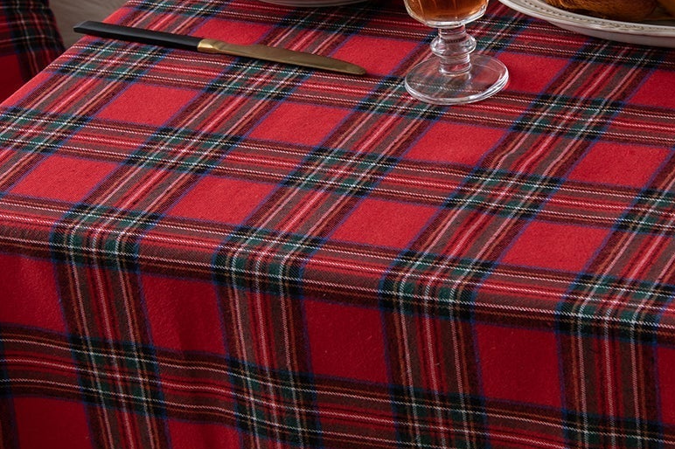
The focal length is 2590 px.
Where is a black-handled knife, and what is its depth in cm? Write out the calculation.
Location: (219, 48)
Edges: (76, 25), (367, 73)
Span in the image = √((367 - 76)² + (73 - 25)²) = 295 px
Actual span ≈ 21.9 cm
Depth = focal length · actual span / span in the image = 2590 · 21.9 / 295 = 192.3 cm
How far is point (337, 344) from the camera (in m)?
1.67
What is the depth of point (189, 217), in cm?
171.7
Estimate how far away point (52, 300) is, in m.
1.73
